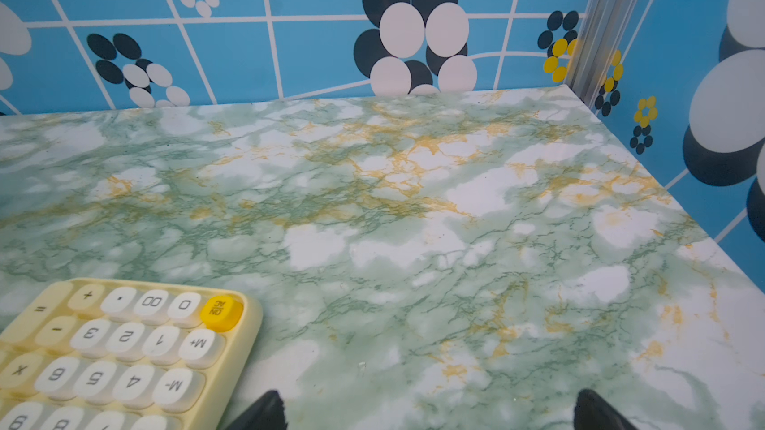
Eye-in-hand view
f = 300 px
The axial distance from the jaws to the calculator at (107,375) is 4 centimetres.
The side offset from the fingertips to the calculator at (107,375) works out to 14 centimetres to the left.
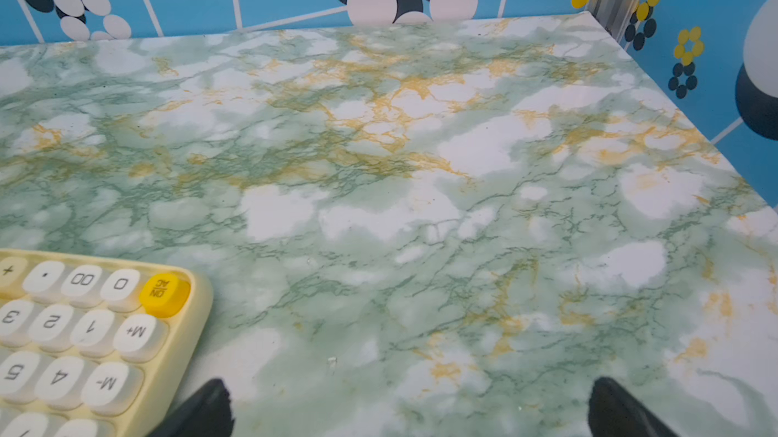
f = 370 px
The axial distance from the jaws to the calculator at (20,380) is 3 centimetres.
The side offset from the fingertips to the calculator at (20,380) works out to 14 centimetres to the left.
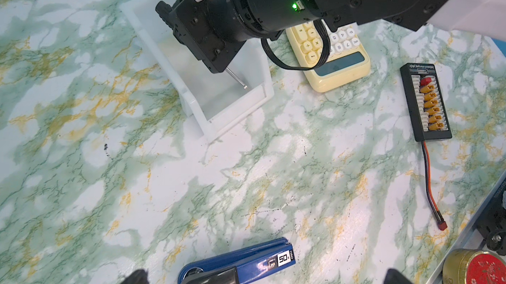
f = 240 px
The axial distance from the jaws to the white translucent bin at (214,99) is 30 centimetres.
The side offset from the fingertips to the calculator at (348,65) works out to 15 centimetres to the right.
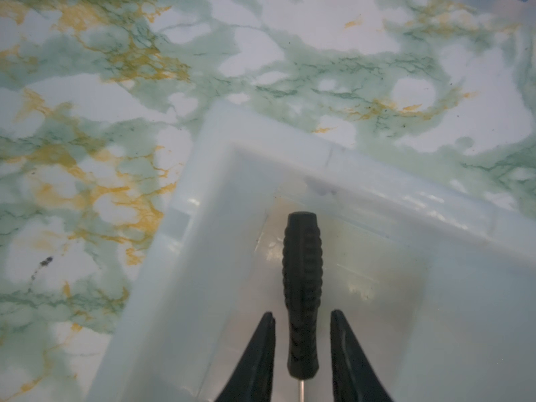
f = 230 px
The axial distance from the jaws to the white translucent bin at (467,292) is 3 centimetres.
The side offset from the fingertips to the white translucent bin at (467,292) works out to 10 centimetres to the right.
